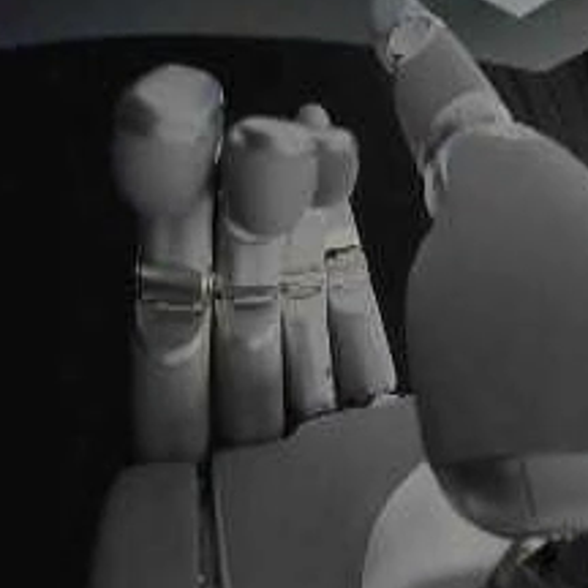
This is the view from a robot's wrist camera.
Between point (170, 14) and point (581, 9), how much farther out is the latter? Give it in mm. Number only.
111
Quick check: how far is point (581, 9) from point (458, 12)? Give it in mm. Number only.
231
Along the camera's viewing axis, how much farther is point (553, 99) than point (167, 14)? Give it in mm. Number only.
1150
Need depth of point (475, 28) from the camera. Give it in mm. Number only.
325
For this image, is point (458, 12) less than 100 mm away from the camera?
no
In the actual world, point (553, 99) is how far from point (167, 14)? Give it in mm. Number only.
1862
